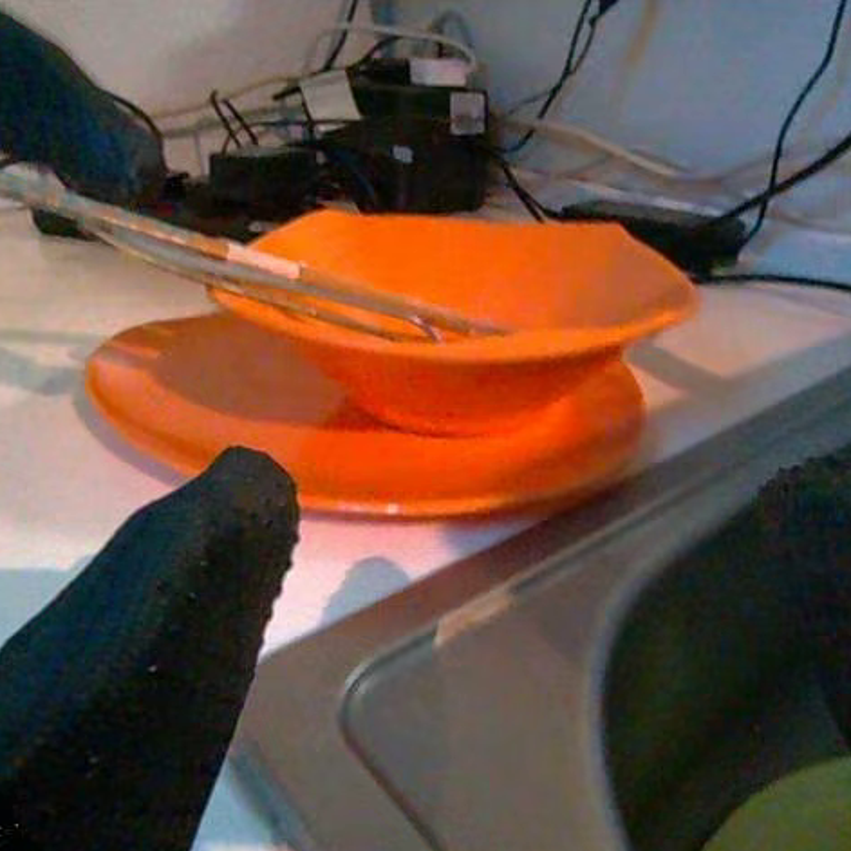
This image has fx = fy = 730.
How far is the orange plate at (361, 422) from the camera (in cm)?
28.4
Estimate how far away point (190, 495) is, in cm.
8.1
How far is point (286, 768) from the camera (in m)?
0.157
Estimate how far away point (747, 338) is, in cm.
41.1
